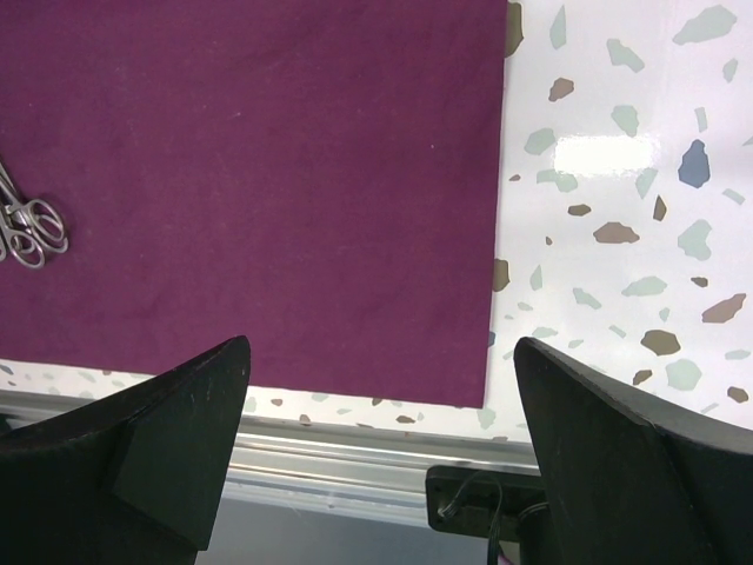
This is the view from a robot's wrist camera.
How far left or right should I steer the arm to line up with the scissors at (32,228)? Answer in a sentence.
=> The side-to-side move that centers the gripper on the scissors at (32,228) is 23.3 centimeters to the left.
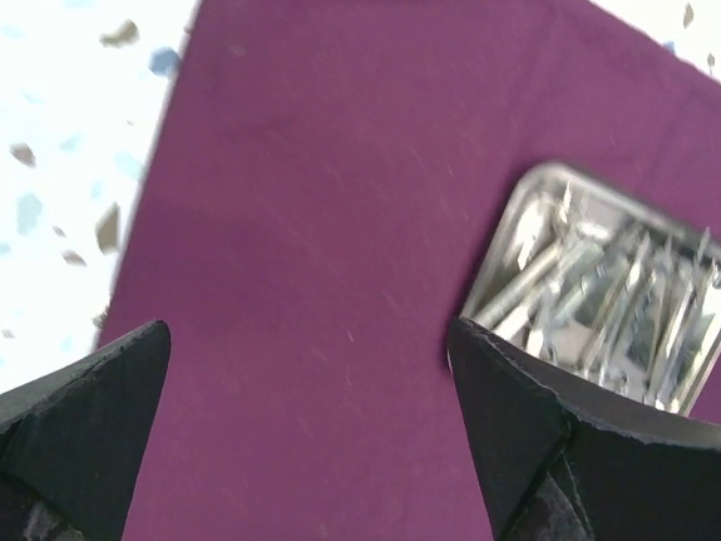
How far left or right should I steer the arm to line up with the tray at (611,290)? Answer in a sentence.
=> The side-to-side move that centers the gripper on the tray at (611,290) is 21.2 centimeters to the right.
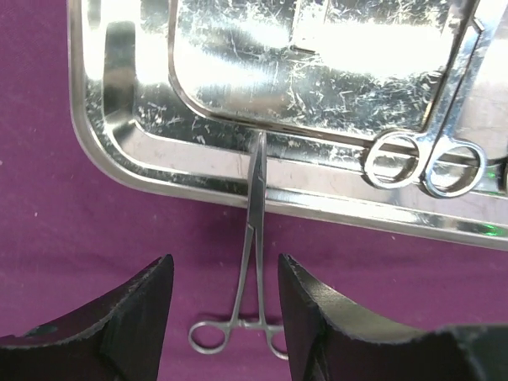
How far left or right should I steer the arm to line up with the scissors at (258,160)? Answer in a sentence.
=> The side-to-side move that centers the gripper on the scissors at (258,160) is 1.5 centimeters to the right.
